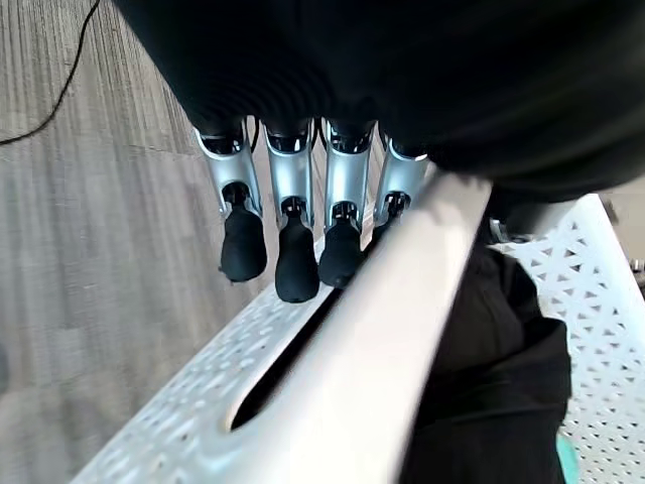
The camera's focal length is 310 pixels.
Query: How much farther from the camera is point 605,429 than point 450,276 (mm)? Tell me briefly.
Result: 160 millimetres, approximately.
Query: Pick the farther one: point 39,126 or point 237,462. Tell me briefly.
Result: Point 39,126 is farther.
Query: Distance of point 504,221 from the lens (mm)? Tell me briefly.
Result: Depth: 92 millimetres.
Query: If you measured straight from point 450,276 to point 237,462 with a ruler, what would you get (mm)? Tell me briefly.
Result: Just about 51 millimetres.
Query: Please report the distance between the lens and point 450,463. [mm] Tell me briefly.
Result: It's roughly 102 millimetres from the lens.
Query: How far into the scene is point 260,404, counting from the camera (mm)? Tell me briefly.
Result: The depth is 101 millimetres.
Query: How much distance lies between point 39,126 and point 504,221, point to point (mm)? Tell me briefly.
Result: Somewhere around 766 millimetres.
